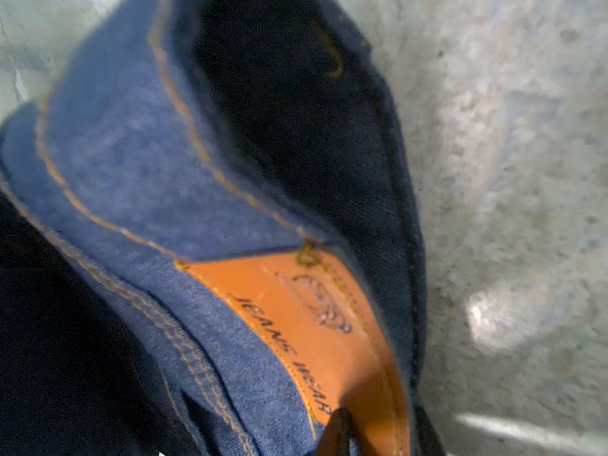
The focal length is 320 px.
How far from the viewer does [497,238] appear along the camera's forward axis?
0.183ft

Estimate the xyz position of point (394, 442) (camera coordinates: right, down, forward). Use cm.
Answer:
(2.1, 4.6, 6.9)

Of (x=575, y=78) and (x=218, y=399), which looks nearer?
(x=575, y=78)

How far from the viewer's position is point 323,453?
0.071 m

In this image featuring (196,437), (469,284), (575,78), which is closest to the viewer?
(575,78)

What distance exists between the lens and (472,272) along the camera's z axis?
6.1 cm

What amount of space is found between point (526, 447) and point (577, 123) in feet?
0.222

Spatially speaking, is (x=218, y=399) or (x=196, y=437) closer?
(x=218, y=399)

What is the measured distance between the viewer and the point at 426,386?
7.8 centimetres

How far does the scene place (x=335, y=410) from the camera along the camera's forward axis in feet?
0.264

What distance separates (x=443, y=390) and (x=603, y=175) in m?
0.058

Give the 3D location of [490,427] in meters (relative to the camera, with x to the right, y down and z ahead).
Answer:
(0.046, 0.046, 0.068)

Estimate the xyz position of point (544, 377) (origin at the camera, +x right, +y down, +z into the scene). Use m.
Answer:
(0.050, 0.029, 0.056)

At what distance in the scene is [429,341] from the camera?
0.073 m

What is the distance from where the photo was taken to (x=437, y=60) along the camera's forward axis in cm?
5.5

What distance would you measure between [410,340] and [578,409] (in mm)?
37

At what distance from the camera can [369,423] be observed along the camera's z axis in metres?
0.073

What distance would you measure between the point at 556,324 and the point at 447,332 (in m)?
0.023

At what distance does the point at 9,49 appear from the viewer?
19.6 centimetres

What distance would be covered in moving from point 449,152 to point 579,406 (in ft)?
0.180

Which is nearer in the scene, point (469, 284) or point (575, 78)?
point (575, 78)

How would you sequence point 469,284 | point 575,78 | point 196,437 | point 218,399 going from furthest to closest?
1. point 196,437
2. point 218,399
3. point 469,284
4. point 575,78

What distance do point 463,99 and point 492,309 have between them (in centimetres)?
4.0
